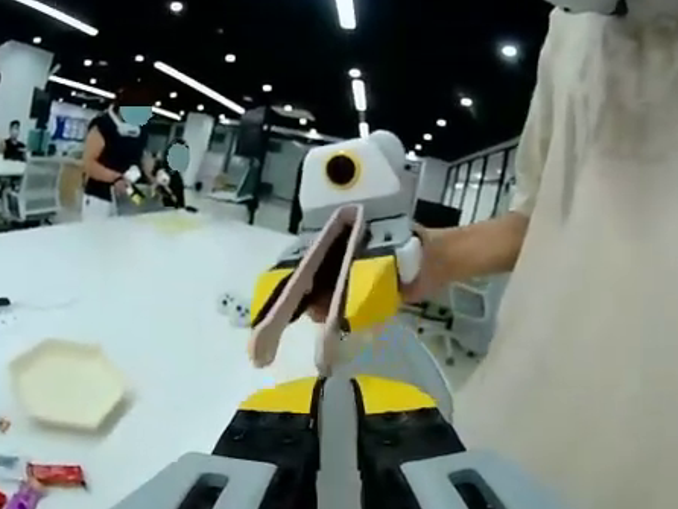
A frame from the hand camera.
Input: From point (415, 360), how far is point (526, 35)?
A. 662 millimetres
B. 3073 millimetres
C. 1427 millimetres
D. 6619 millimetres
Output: B
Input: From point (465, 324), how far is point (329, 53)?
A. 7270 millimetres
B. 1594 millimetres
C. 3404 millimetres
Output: C
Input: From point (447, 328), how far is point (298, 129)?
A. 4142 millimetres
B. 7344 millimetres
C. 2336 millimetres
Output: A
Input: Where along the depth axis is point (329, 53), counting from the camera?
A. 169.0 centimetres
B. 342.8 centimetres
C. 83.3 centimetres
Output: B
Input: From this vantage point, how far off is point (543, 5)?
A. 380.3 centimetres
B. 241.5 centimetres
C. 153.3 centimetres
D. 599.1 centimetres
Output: C
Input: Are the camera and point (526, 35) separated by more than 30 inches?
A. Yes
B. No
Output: A
